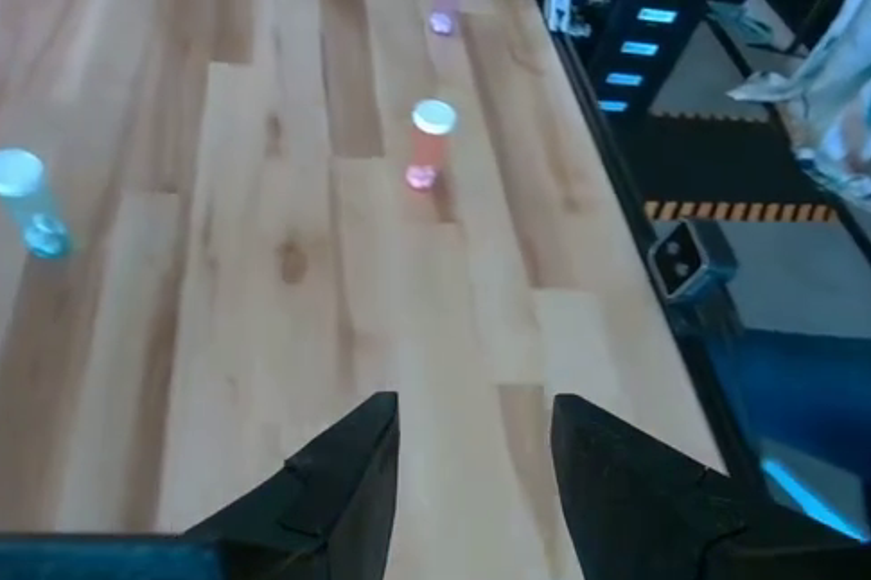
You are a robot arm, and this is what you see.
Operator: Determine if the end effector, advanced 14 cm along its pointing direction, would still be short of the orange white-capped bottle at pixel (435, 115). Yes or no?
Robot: Yes.
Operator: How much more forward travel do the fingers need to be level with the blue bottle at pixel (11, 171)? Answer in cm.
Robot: 20.6 cm.
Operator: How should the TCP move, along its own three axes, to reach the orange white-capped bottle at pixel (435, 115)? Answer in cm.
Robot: Left 1.0 cm / up 5.2 cm / forward 30.9 cm.
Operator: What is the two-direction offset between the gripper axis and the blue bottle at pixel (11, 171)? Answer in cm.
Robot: Left 22.7 cm / up 2.7 cm.
